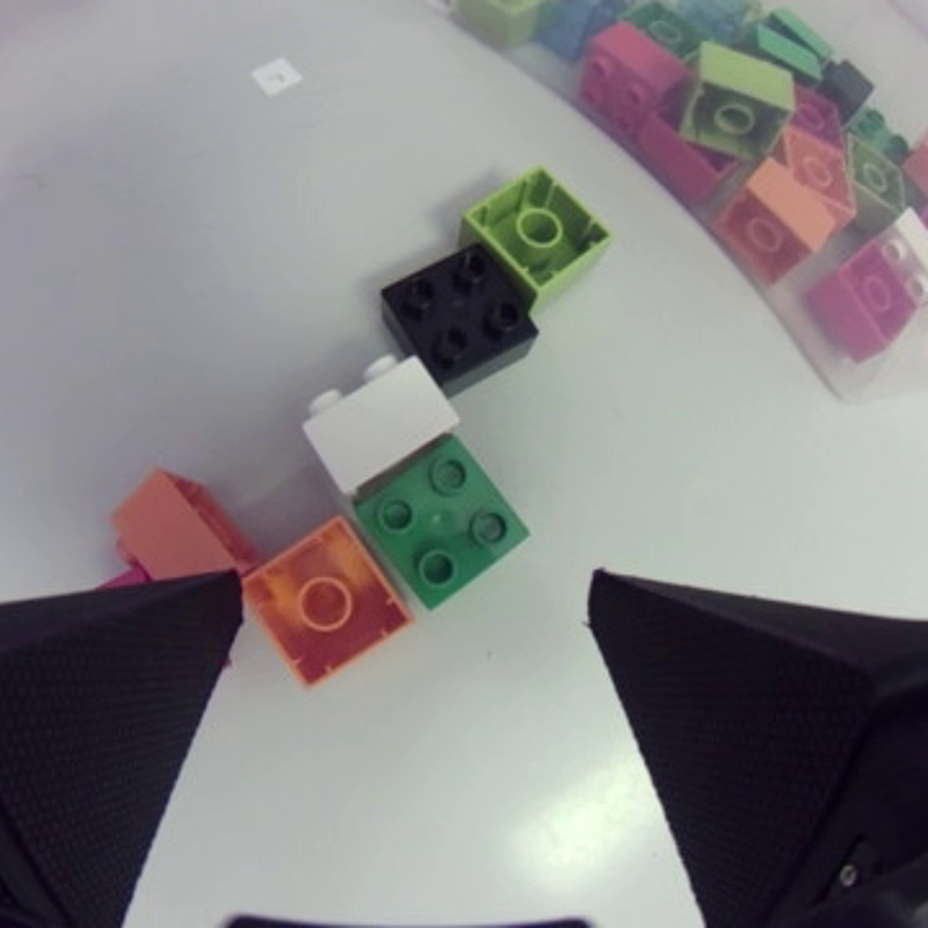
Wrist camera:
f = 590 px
If something is placed just right of the salmon-red brick @ column 181, row 524 in the picture, is it on the side of the salmon-red brick @ column 181, row 524 that faces the lime brick @ column 537, row 228? yes
If you number the objects in this photo along a horizontal line so that the lime brick @ column 537, row 228 gets a smaller number than the white brick @ column 382, row 418, do you start counting from the left or right? right
Suppose the salmon-red brick @ column 181, row 524 is moved to where the orange brick @ column 323, row 599 now sits. Which way does it go in the image, left or right? right
Which border of the frame, left or right, lies nearest the orange brick @ column 323, row 599? left
